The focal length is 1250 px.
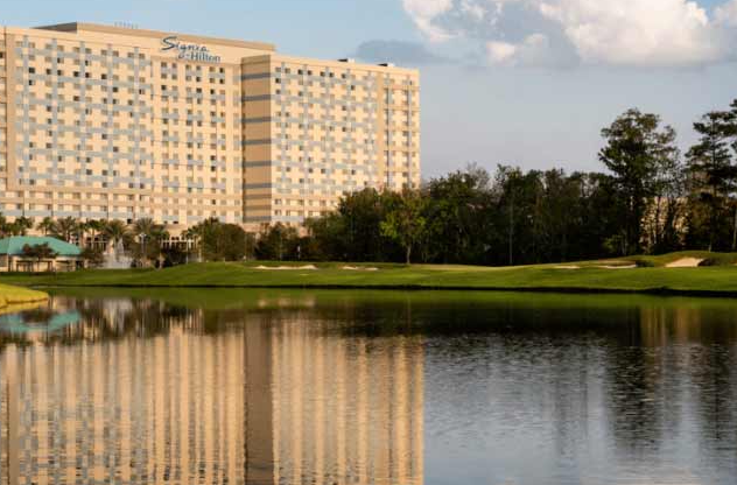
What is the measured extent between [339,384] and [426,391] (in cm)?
250

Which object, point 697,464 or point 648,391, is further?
point 648,391

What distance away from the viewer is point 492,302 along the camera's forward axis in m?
76.2

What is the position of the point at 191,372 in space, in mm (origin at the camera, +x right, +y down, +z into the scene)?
(-4597, 3388, 32283)

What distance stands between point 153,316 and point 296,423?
140 feet

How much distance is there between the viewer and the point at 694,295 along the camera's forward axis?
80078mm

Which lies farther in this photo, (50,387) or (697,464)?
(50,387)

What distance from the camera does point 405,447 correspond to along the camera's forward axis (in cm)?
2018

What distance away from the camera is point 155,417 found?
23.4 metres

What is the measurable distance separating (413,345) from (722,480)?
24298 mm

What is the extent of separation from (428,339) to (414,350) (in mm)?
4592

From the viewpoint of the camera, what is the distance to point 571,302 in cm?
7446

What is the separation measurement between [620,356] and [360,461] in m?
19.2

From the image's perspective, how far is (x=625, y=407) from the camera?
2499 centimetres

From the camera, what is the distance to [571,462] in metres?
18.7

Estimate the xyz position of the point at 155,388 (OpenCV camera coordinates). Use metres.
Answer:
(-4.87, 3.36, 28.37)

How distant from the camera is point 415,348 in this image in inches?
1585

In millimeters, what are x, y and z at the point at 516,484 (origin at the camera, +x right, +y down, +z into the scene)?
(1979, 3257, 16945)

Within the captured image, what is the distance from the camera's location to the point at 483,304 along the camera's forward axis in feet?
240

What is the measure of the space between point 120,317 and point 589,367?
35.1 m

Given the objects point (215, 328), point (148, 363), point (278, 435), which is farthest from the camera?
point (215, 328)

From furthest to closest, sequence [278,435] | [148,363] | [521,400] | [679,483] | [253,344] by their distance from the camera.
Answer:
[253,344] → [148,363] → [521,400] → [278,435] → [679,483]

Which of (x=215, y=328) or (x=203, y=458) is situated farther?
(x=215, y=328)
